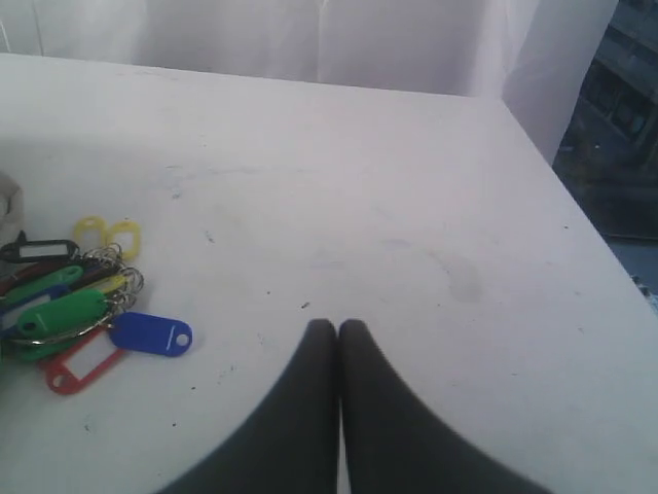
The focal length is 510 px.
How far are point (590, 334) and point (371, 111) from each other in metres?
0.392

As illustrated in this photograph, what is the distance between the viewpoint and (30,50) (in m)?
0.769

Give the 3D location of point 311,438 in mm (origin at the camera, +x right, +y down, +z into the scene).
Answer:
(-2, 30, 71)

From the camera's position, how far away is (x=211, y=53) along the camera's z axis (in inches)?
29.85

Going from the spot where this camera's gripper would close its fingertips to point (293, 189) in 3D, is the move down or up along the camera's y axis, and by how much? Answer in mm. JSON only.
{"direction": "up", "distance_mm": 69}

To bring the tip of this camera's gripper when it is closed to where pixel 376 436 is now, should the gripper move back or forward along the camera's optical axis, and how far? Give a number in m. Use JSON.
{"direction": "back", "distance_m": 0.049}

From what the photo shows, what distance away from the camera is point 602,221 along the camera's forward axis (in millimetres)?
1739

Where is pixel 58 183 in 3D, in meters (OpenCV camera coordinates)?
(-0.240, -0.038, 0.455)

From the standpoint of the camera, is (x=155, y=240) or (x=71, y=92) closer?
(x=155, y=240)

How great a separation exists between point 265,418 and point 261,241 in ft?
1.122

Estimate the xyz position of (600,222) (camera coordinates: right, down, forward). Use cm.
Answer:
(92.6, -1.2, 173.3)

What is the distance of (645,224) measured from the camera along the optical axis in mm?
1753

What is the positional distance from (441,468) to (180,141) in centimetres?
52.0

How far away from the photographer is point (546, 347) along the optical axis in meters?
0.350

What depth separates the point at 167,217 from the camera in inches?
16.92

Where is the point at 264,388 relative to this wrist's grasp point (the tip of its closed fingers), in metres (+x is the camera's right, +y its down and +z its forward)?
(-0.039, 0.063, 0.184)

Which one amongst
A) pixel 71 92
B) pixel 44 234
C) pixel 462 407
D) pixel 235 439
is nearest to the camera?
pixel 235 439

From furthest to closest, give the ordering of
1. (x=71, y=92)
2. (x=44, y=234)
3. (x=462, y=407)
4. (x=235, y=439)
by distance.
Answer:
(x=71, y=92) > (x=44, y=234) > (x=462, y=407) > (x=235, y=439)

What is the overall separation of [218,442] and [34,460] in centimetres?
9.1

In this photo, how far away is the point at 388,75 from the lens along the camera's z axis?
0.776m

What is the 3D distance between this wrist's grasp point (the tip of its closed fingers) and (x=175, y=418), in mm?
199

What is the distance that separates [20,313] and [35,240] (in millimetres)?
101

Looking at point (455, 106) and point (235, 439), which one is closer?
point (235, 439)

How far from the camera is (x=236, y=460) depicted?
0.066 meters

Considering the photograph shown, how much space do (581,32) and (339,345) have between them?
0.788 metres

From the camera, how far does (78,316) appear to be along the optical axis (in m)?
0.307
